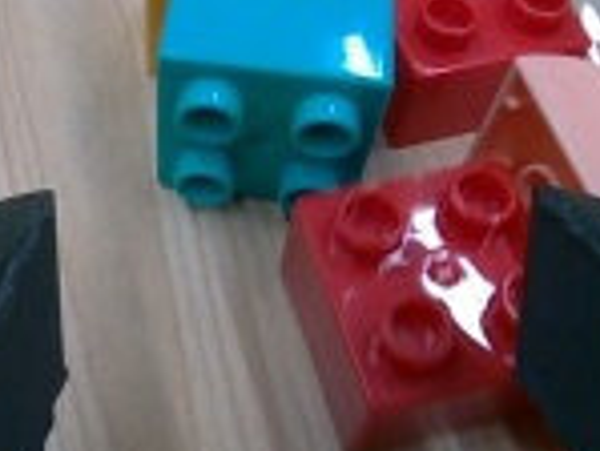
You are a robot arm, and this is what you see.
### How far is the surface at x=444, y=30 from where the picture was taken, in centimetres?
13.4 centimetres.

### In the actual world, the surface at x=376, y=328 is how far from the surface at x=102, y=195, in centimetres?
They're about 5.3 centimetres apart.

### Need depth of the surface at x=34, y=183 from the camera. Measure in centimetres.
I'd say 13.7 centimetres.

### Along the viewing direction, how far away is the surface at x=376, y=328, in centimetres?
About 10.9 centimetres from the camera.

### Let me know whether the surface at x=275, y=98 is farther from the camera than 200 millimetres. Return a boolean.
false

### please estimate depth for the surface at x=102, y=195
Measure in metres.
0.137 metres from the camera.

